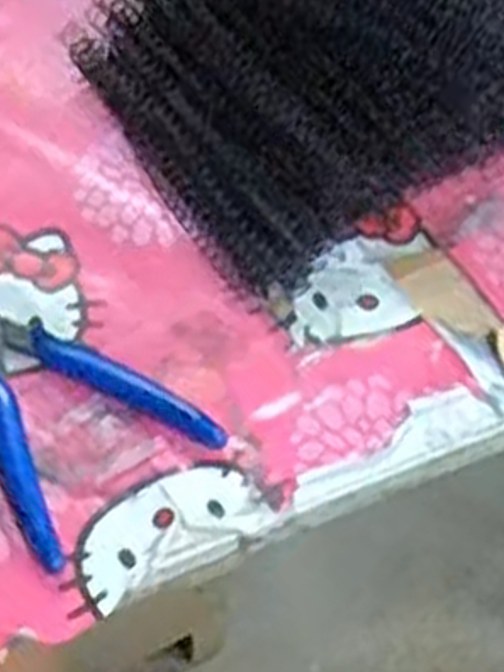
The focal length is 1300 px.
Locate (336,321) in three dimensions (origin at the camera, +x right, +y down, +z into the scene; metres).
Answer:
(0.036, -0.006, 0.546)

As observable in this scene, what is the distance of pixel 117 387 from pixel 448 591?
2.439 feet

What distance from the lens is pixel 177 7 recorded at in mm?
590

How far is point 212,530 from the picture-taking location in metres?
0.498

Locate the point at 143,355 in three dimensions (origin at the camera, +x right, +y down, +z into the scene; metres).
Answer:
(-0.045, 0.008, 0.539)

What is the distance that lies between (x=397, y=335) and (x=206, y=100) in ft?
0.454

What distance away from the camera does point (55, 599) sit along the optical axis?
1.579ft

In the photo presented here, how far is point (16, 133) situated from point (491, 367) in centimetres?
23.6

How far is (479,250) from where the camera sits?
565 mm

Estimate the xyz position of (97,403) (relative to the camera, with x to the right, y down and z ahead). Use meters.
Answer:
(-0.062, 0.027, 0.525)

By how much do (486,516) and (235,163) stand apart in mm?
693

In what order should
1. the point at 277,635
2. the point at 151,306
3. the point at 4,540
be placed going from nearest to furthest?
the point at 4,540, the point at 151,306, the point at 277,635

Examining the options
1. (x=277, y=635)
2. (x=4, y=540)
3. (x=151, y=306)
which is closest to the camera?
(x=4, y=540)

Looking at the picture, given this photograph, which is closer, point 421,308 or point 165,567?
point 165,567

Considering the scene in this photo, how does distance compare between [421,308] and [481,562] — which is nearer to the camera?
[421,308]

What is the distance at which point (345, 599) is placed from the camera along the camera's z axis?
118.5cm

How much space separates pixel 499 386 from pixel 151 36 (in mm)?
222

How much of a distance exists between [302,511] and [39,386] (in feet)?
0.386

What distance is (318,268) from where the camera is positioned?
1.819 ft

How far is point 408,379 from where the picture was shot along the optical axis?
1.749 ft

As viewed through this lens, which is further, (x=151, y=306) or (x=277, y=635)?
(x=277, y=635)

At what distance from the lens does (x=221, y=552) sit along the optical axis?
0.500 m

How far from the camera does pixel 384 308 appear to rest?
1.807 feet
